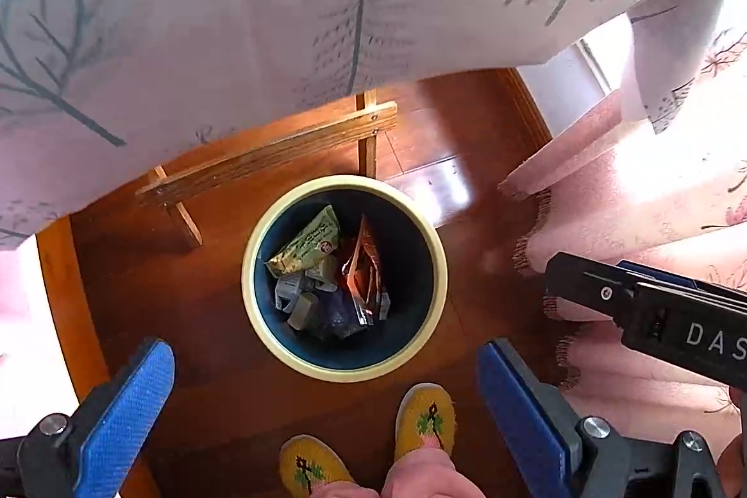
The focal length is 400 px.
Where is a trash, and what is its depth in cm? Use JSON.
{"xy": [320, 236], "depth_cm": 55.5}
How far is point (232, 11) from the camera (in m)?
0.11
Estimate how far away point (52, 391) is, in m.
0.34
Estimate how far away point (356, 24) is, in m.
0.14
